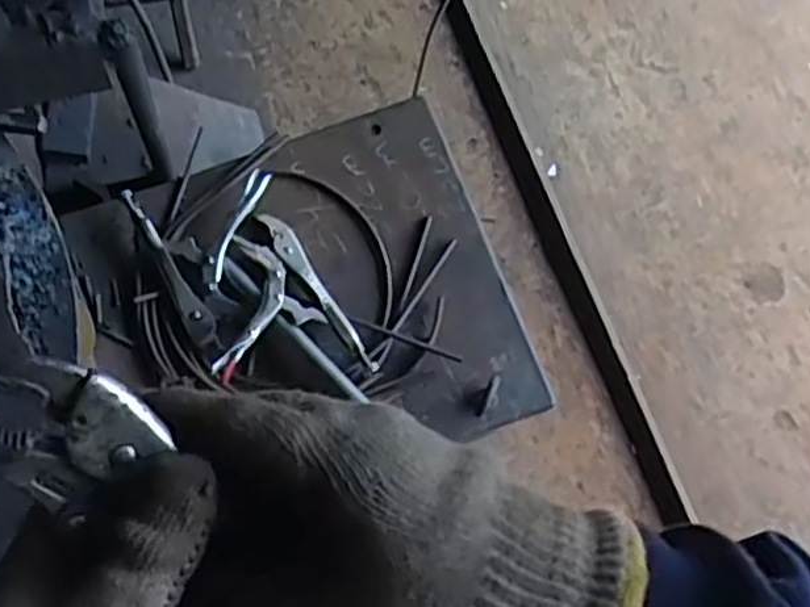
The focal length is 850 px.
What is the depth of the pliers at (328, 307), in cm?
76.3
